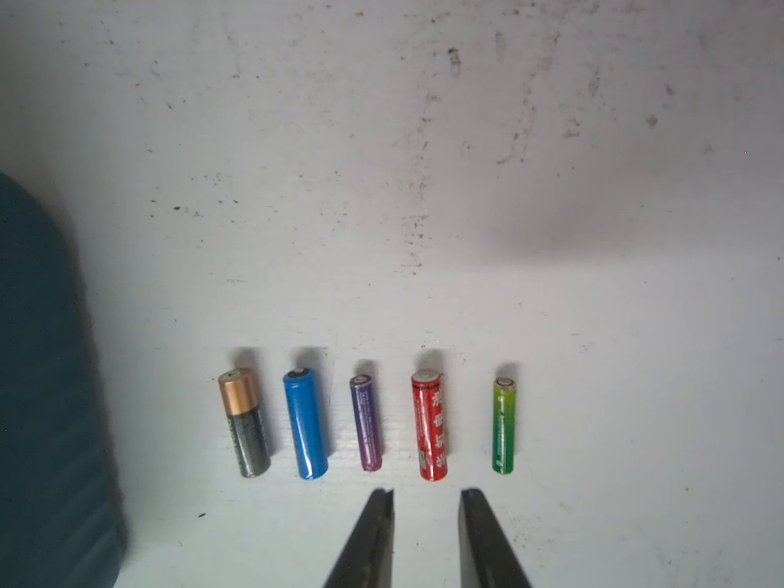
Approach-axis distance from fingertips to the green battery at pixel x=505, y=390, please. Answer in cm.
around 6.3 cm
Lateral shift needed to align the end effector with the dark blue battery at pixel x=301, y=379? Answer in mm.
52 mm to the left
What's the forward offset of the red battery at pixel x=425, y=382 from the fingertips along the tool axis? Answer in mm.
around 62 mm
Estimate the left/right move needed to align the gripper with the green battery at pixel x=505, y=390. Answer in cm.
3.9 cm to the right
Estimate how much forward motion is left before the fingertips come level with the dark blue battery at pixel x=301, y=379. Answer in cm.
around 6.3 cm
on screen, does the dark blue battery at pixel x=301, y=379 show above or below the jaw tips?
above
